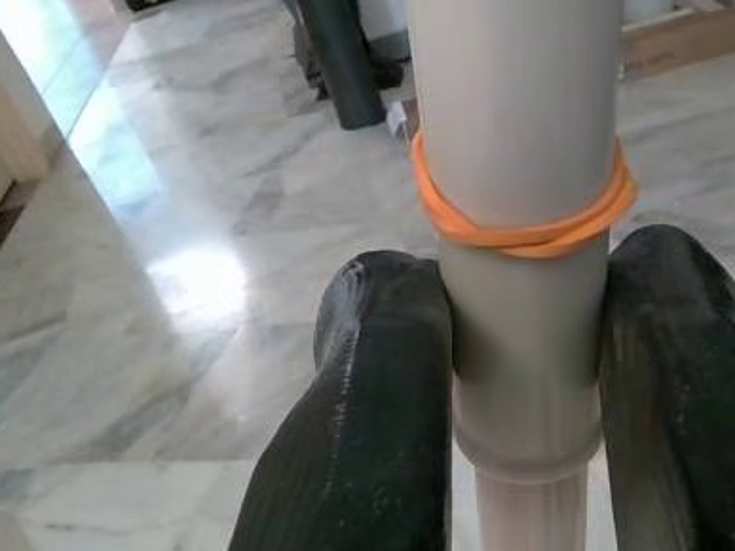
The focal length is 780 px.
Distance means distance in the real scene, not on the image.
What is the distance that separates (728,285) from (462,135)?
48 mm

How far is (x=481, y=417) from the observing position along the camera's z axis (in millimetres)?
102

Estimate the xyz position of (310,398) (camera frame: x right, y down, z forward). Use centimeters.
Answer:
(-0.5, 1.2, 7.9)

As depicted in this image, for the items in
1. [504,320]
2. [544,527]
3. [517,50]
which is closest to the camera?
[517,50]

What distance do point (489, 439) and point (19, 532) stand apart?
1.23m

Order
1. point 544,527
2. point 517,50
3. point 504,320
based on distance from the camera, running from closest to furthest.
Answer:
point 517,50
point 504,320
point 544,527

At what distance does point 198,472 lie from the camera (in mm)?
1158

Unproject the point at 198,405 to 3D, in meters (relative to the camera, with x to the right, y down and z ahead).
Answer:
(-0.261, 0.203, 1.269)

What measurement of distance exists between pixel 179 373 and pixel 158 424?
0.364 ft

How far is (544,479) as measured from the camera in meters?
0.11

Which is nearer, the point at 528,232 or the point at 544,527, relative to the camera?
the point at 528,232

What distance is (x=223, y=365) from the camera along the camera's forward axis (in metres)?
1.33

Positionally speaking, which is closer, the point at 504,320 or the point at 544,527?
the point at 504,320

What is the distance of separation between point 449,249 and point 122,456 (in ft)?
4.06

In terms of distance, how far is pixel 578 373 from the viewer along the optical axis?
93 mm

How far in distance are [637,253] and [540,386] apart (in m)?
0.02

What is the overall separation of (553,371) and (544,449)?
0.02m

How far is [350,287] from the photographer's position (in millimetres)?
99

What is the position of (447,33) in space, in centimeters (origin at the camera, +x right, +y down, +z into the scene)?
(0.7, -2.2, 6.8)

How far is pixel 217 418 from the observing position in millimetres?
1231

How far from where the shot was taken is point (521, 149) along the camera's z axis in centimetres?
7.1

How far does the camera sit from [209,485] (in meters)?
1.13
